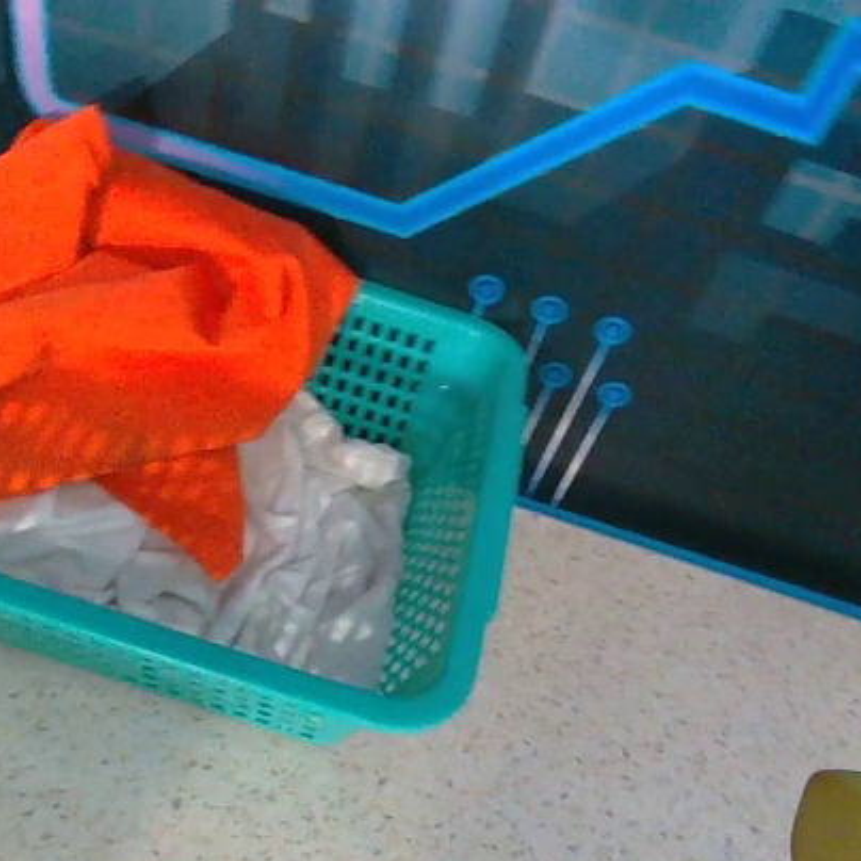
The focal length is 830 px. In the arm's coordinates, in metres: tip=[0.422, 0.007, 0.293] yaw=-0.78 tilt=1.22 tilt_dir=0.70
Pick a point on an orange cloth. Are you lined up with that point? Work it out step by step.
Orange cloth: pixel (79, 314)
Spot straight below the gripper: below the image
Error right in the image ≈ -0.106 m
Error up in the image ≈ 0.288 m
Image right, in the arm's axes = (cos(yaw), sin(yaw)) = (cos(-0.78), sin(-0.78)) = (0.711, -0.703)
Image up, in the arm's axes = (-sin(yaw), cos(yaw)) = (0.703, 0.711)
Move = error right * image right + error up * image up = -0.106 * (0.711, -0.703) + 0.288 * (0.703, 0.711) = (0.127, 0.279) m
New position = tip + move = (0.422, 0.007) + (0.127, 0.279) = (0.549, 0.286) m
Distance to move = sqrt(0.127^2 + 0.279^2) = 0.307 m
Lined up (within 0.02 m)? 0.307 >= 0.02, so no
